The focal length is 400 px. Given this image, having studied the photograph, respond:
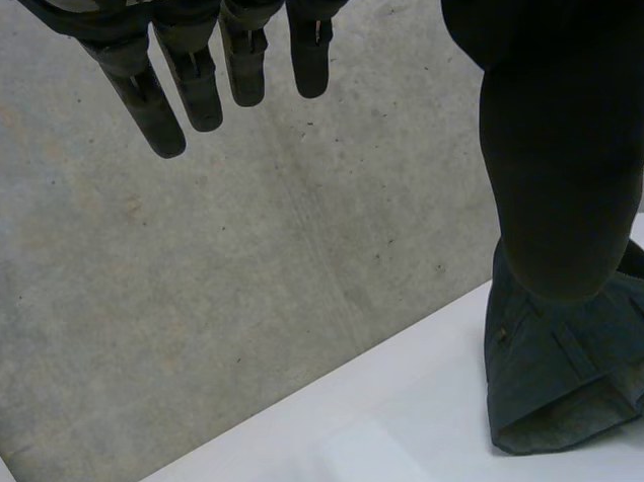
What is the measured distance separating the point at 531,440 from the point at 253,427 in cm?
43.2

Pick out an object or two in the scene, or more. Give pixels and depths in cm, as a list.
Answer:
- shorts (556, 373): 35.6 cm

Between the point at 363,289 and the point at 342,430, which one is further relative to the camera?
the point at 363,289

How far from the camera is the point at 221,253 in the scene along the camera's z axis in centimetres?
67.1

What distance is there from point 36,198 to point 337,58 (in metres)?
0.541

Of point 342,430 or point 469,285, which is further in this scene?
point 469,285

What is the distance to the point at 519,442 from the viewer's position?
15.35 inches

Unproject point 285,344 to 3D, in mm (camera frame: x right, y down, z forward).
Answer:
(-65, 185, 707)

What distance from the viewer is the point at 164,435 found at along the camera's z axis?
0.653m

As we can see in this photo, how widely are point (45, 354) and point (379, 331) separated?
55.5cm

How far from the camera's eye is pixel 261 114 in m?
0.681

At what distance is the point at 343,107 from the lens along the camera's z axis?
724 mm

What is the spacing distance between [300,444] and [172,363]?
0.824 feet

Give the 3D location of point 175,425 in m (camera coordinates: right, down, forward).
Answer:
(-0.244, 0.309, 0.658)

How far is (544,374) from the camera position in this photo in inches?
14.35

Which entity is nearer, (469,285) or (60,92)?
(60,92)

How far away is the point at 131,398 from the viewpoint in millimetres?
637

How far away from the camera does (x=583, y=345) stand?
34.7cm
